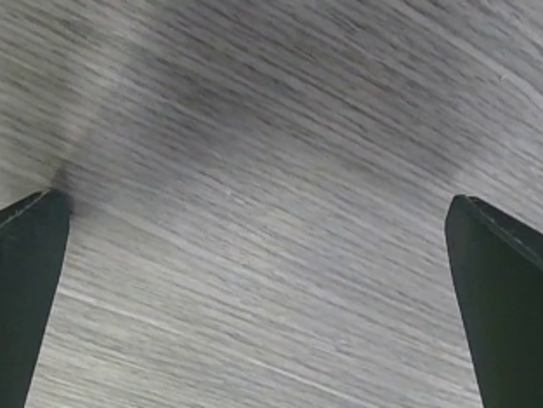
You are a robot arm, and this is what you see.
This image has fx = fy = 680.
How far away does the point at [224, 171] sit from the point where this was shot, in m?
0.154 m.
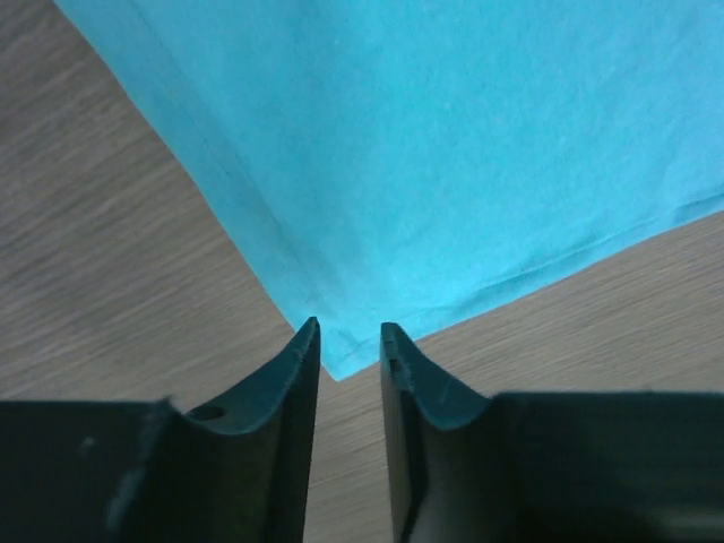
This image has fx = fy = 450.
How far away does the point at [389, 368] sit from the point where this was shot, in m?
0.106 m.
